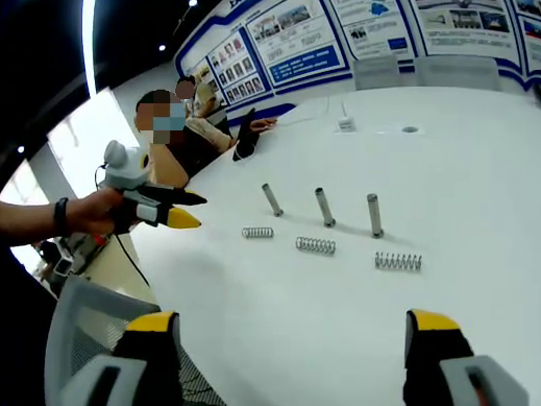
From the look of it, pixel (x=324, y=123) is 68 centimeters from the camera.
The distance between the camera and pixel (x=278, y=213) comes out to 36 centimeters.
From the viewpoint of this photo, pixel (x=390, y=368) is 12 centimeters away.
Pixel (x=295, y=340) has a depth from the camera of 18 centimeters.
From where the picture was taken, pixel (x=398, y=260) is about 19 centimeters away.
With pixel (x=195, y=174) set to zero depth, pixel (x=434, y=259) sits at -72 centimeters.
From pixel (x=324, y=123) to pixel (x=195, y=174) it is 56 centimeters.
